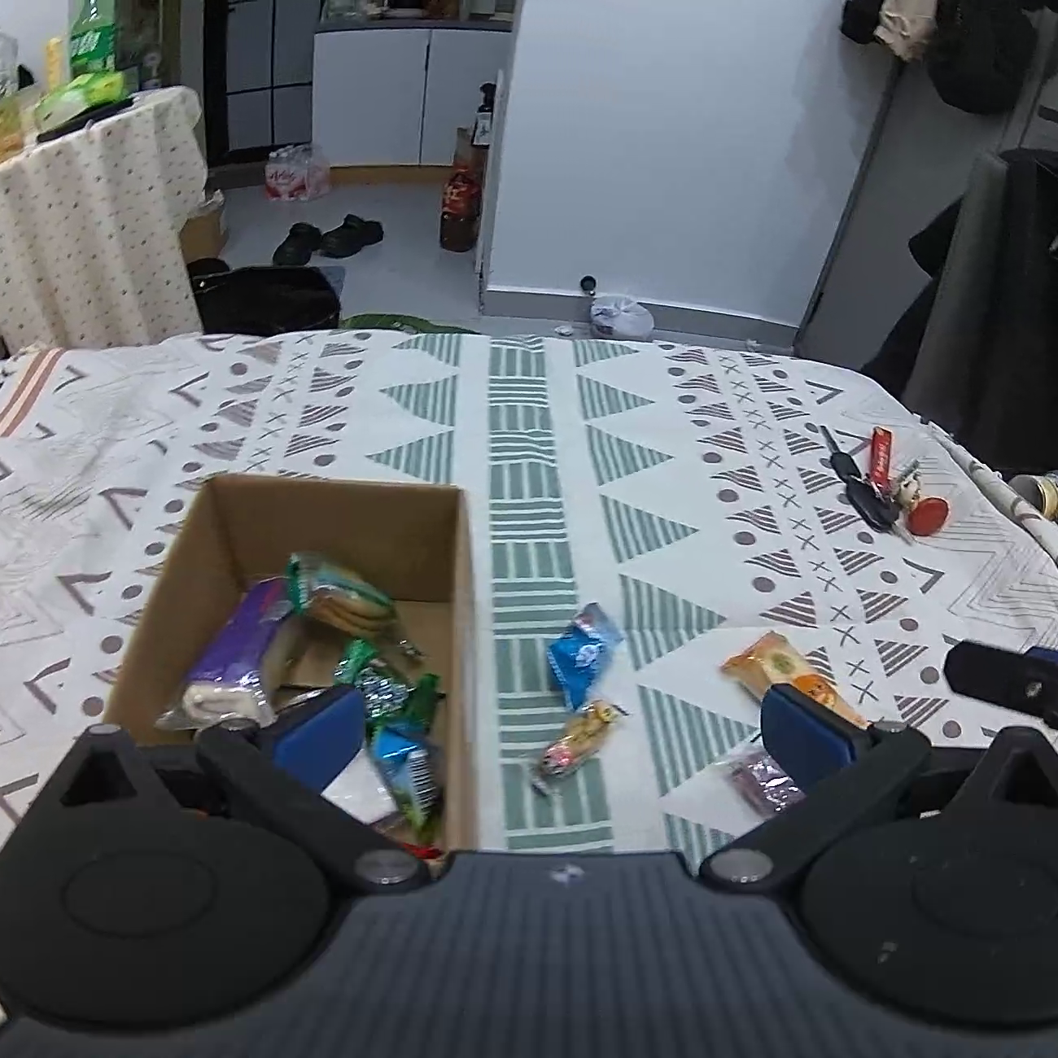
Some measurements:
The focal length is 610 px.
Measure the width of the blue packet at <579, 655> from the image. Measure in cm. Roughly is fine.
Somewhere near 3 cm.

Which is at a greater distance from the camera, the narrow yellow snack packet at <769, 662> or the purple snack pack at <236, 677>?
My answer is the narrow yellow snack packet.

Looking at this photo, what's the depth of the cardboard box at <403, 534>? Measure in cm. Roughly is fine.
Around 34 cm.

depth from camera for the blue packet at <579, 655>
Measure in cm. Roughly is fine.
Its depth is about 35 cm.

